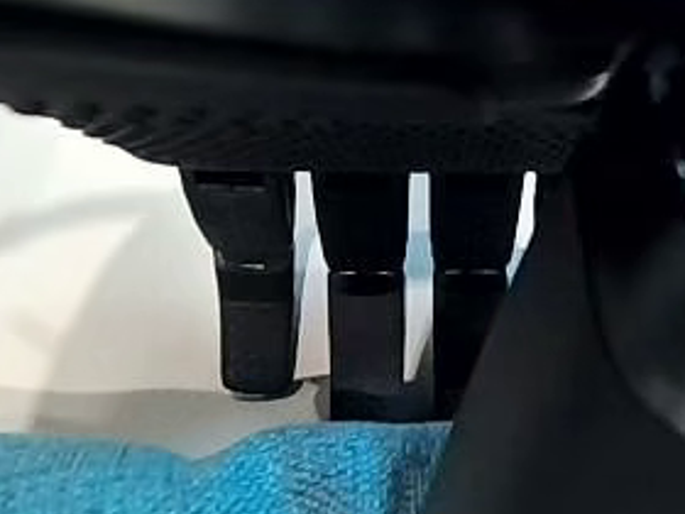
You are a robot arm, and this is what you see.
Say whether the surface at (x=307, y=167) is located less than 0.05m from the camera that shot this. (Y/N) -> N
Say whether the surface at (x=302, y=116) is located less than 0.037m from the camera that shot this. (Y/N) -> N
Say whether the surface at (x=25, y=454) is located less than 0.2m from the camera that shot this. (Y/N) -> Y
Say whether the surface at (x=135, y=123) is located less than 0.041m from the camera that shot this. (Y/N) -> N
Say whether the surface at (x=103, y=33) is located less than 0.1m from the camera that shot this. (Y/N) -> Y
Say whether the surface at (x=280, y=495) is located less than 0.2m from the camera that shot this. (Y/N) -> Y
